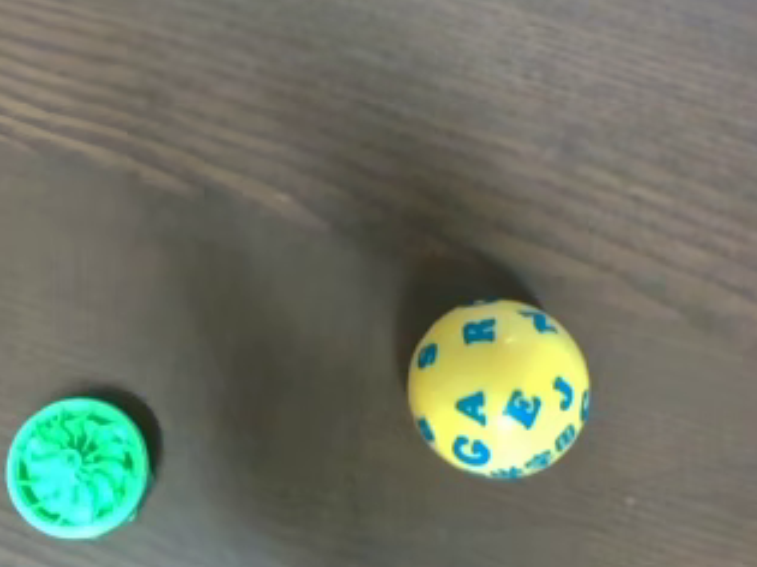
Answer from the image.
- If the camera had to dodge the green disc toy, which way should it dodge, right or left?
- right
- Which way does the green disc toy slide in the picture if it's pulled toward the yellow lettered ball, left or right?
- right
- If this image loads line by line from the bottom up, which of the yellow lettered ball or the green disc toy appears on screen first?
- the green disc toy
- Relative to the yellow lettered ball, is steering to the left a move away from or toward it?
- away from
